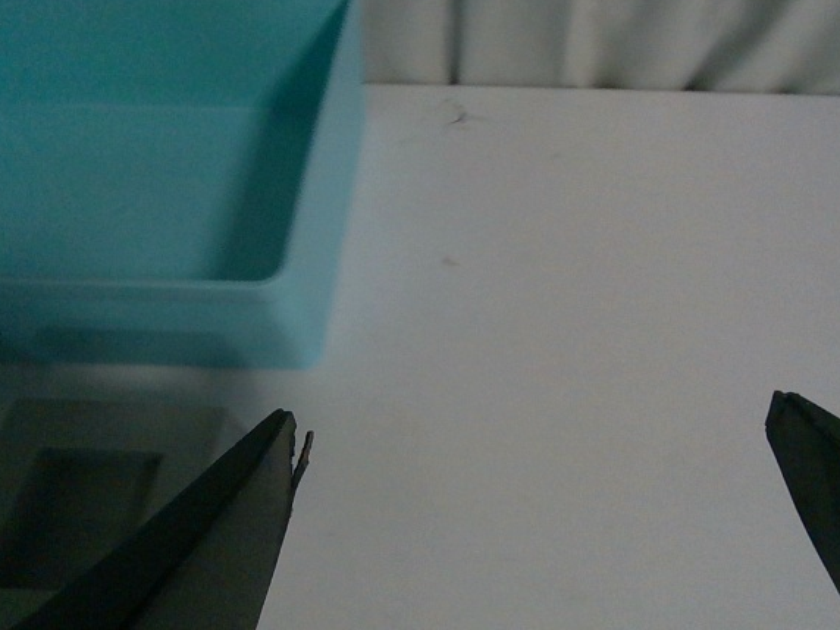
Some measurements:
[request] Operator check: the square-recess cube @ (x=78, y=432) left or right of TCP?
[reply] Left
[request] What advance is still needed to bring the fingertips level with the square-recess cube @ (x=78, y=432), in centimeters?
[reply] Approximately 10.0 cm
